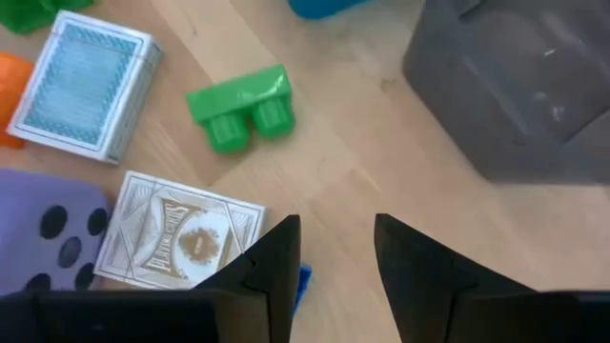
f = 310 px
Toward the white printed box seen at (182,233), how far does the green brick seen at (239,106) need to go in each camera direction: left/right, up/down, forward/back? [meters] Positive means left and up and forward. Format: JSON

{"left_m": 0.034, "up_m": -0.077, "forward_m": -0.002}

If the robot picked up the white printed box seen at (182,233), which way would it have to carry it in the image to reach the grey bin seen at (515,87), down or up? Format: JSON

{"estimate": "up"}

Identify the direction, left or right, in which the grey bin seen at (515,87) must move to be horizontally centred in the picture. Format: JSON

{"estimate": "left"}

